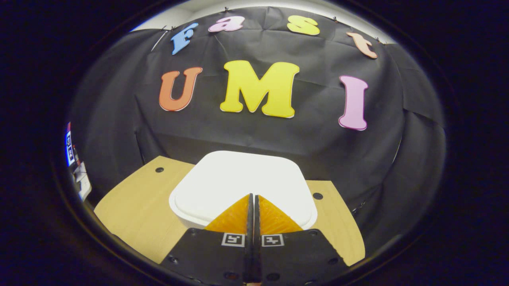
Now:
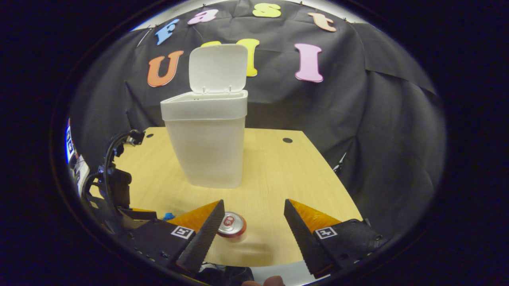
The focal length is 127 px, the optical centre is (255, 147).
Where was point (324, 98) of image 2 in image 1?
[361, 146]
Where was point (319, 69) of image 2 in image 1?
[364, 113]
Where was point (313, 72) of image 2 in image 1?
[358, 118]
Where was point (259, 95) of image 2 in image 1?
[294, 144]
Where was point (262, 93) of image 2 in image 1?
[298, 142]
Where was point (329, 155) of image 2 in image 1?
[351, 202]
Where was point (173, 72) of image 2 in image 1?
[190, 96]
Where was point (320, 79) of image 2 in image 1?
[364, 127]
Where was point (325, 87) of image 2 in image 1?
[364, 134]
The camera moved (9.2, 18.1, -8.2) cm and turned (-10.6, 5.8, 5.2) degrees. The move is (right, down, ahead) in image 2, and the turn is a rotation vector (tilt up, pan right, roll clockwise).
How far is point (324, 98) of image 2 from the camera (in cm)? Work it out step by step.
In image 1: (361, 146)
Lens distortion: too large to triangulate
Depth ≈ 59.8 cm
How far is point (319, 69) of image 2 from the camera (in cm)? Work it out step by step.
In image 1: (364, 113)
Lens distortion: too large to triangulate
Depth ≈ 49.3 cm
